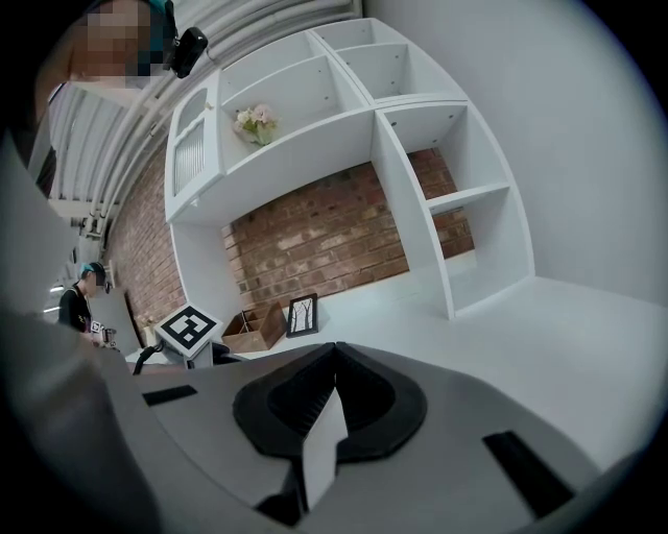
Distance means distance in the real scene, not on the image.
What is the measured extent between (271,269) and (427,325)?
62.5 cm

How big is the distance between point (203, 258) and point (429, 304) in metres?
0.787

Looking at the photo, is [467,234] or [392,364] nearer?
[392,364]

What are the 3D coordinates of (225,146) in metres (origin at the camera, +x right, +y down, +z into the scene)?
(-0.327, -0.353, 0.349)

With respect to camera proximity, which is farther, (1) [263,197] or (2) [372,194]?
(2) [372,194]

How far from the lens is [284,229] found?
2.147 feet

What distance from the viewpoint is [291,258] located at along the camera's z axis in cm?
66.1

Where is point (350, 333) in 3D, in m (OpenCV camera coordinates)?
(0.040, 0.191, 0.414)

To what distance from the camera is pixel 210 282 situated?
50.4 cm

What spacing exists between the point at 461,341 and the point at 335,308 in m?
0.418

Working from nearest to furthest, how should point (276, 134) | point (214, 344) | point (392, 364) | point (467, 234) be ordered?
point (392, 364)
point (214, 344)
point (276, 134)
point (467, 234)

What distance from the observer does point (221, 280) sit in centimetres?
56.2

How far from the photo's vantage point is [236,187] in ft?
1.334

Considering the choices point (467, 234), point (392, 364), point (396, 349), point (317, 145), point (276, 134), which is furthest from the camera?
point (467, 234)

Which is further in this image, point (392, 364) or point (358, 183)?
point (358, 183)

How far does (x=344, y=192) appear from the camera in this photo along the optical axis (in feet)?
1.981

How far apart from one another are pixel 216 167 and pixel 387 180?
0.480 meters

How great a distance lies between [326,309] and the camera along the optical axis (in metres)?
0.579

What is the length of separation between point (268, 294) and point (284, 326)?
196 mm

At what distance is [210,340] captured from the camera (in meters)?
0.148

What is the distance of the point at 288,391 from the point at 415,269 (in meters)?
0.475

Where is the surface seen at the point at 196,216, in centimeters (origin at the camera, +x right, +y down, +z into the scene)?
(-49.6, -17.2, 44.4)

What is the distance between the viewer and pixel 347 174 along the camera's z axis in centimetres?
59.6
